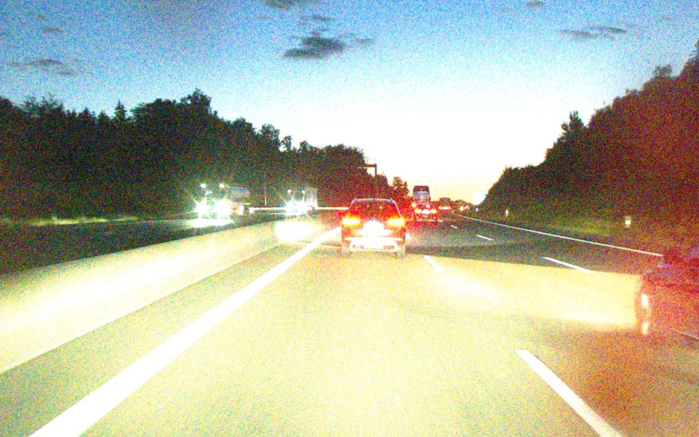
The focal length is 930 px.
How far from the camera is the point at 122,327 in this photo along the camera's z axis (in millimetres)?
11237

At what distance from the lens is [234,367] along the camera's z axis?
341 inches

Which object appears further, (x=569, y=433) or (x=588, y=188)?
(x=588, y=188)

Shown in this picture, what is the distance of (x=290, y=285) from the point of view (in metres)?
17.2

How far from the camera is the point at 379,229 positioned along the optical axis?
23.0m

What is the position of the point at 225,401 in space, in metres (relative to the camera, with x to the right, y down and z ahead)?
(-0.97, 1.36, 7.33)

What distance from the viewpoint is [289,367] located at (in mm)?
8748

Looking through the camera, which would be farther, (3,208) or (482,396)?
(3,208)

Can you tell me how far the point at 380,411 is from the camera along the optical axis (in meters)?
6.95

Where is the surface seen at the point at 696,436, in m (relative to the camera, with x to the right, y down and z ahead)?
(2.35, 1.40, 6.29)

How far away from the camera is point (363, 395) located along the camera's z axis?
24.8 feet

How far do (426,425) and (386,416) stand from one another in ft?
1.25

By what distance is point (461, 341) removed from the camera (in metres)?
10.5

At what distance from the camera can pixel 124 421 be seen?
21.6 feet

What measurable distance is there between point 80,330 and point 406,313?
4.60 meters

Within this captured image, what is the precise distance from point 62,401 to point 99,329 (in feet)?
12.5

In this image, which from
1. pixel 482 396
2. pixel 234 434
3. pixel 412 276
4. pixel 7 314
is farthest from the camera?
pixel 412 276

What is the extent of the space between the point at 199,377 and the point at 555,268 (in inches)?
619

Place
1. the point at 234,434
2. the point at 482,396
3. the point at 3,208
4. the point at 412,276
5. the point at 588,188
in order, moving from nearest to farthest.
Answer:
the point at 234,434, the point at 482,396, the point at 412,276, the point at 3,208, the point at 588,188

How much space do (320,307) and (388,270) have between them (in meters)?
7.60

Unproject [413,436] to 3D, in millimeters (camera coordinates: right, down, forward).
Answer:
(426, 1375, 6216)

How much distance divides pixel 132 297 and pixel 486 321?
4.85 m

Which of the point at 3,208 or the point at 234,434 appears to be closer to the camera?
the point at 234,434
